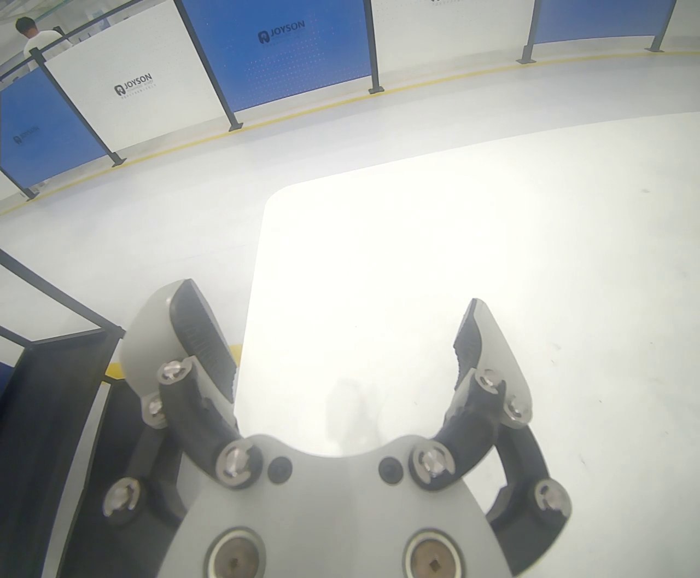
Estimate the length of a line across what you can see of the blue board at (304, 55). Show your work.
Actual size ≈ 128.7 cm
Edge pixels: (206, 55), (368, 55)
Apparent size = 368 - 206 = 162 px
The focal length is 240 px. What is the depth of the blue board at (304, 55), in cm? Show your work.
Distance = focal length × actual size / apparent size = 240 × 128.7 / 162 = 190.7 cm
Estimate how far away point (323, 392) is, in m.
0.23
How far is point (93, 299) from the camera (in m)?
1.45
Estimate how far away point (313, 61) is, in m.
1.97
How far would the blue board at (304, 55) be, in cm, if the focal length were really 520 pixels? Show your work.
Distance = focal length × actual size / apparent size = 520 × 128.7 / 162 = 413.1 cm
